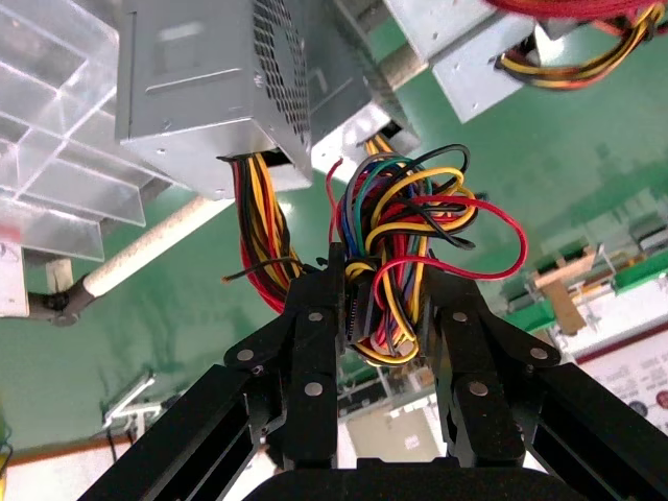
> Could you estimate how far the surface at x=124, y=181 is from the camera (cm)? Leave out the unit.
47.4
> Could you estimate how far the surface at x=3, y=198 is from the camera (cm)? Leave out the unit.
39.7
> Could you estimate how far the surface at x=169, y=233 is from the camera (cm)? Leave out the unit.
46.7
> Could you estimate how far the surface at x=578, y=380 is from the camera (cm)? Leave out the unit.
9.0
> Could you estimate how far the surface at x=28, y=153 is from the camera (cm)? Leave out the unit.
37.2
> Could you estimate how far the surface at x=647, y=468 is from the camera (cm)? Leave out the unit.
7.0
